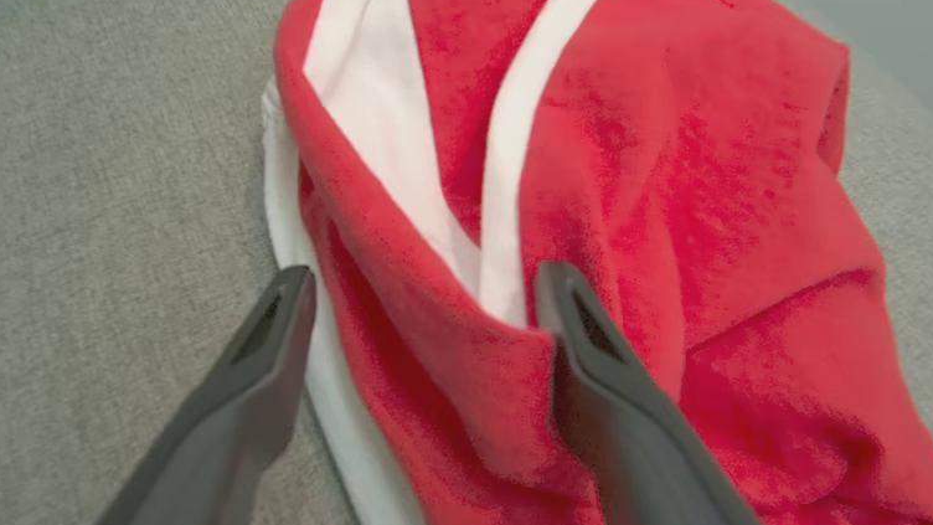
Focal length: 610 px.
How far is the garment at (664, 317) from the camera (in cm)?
12.7
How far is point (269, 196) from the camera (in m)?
0.152
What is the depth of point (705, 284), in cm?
11.8
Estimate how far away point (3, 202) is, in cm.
15.3
